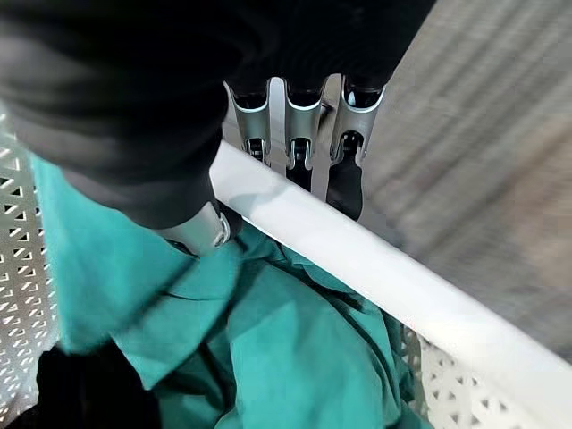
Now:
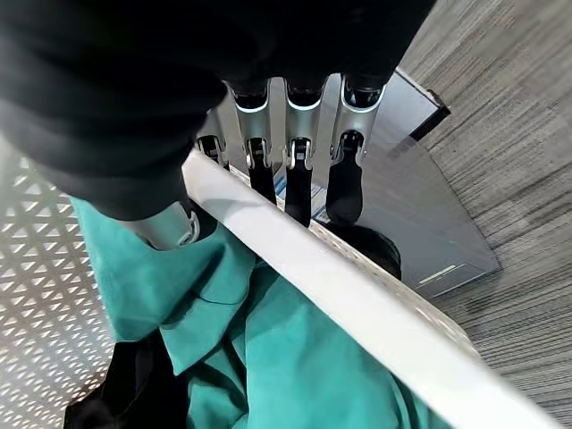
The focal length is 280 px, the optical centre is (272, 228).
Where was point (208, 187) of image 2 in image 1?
moved
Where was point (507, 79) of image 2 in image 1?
hidden
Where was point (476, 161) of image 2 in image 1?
[371, 151]
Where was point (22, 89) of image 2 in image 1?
on the gripper
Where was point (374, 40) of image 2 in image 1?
on the gripper
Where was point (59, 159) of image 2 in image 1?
on the gripper
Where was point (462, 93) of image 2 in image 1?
hidden
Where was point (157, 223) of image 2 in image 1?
on the gripper
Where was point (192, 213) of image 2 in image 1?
on the gripper
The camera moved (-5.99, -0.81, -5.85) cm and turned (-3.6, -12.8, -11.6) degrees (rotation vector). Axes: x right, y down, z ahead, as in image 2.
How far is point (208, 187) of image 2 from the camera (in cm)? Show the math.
In image 1: it moved, so can't triangulate
Depth: about 9.8 cm
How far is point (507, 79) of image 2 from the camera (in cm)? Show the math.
In image 1: hidden, so can't triangulate
Depth: about 80.0 cm
